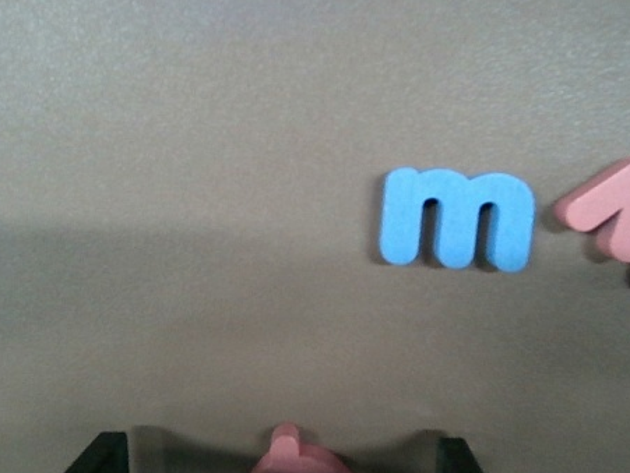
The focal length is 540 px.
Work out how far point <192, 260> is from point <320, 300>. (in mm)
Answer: 35 millimetres
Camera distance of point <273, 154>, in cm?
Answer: 13.8 centimetres
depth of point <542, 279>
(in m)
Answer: 0.139 metres
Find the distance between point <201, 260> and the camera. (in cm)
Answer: 14.2 centimetres
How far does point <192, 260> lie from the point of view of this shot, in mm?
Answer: 142 millimetres
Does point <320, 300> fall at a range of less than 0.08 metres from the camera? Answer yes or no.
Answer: no
